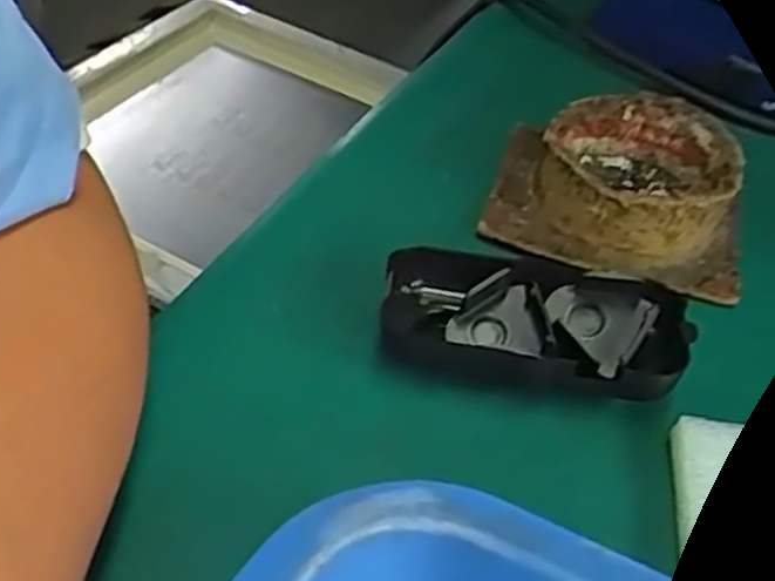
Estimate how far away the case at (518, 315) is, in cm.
33.3
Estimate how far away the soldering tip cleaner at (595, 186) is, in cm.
39.7
